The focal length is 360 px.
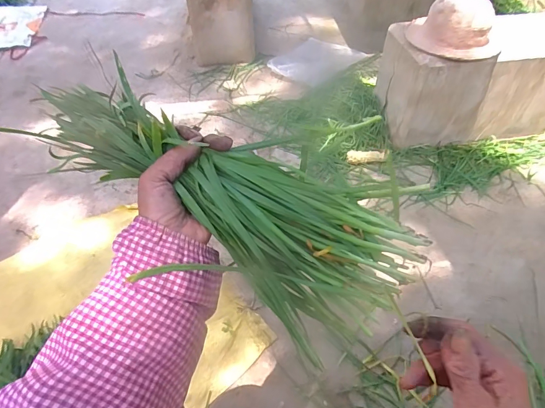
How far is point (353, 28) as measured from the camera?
1857mm

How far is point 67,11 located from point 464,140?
2364mm

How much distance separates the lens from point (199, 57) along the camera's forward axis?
62.41 inches

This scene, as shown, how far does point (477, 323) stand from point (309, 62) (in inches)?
46.54

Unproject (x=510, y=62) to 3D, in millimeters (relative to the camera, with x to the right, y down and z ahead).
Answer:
(648, -386, 961)

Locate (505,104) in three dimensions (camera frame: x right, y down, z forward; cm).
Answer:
(70.9, -30.4, 107.1)

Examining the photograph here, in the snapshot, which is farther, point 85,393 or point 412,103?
point 412,103

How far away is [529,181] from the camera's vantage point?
1053mm

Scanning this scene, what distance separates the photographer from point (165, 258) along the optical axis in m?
0.290

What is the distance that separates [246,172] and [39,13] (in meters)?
2.588

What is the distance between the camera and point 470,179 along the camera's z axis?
1.064 meters

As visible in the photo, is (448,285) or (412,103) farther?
(412,103)

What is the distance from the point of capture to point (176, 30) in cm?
187.1

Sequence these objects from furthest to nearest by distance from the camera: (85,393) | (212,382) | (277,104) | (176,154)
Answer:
(277,104) → (212,382) → (176,154) → (85,393)

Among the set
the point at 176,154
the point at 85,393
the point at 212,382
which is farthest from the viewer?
the point at 212,382

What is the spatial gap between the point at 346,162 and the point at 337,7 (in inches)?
55.52

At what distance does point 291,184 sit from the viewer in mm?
303

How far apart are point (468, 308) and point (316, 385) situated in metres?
0.386

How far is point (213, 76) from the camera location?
1.551 meters

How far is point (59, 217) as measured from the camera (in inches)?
40.54

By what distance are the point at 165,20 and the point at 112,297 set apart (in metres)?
2.036

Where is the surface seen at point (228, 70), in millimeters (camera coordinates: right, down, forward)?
(-192, -582, 1568)
